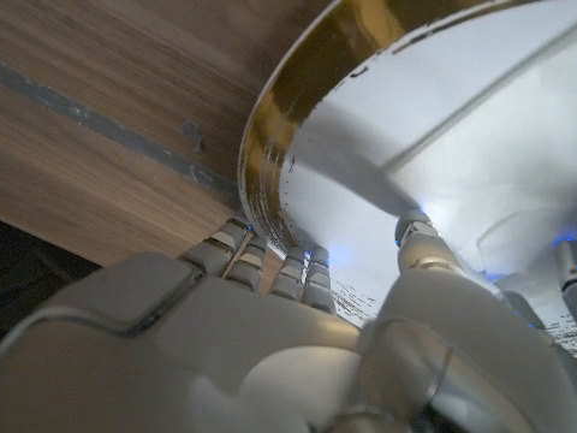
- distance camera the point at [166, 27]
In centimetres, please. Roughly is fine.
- Depth: 10 centimetres.
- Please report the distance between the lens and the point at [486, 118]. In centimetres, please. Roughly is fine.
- 10 centimetres, roughly.
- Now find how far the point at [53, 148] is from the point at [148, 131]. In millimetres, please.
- About 73 millimetres.
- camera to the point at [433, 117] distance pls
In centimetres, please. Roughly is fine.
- I'd estimate 10 centimetres.
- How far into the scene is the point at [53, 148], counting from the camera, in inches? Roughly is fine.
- The camera is 6 inches from the point at [53, 148].
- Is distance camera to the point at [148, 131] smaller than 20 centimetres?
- Yes
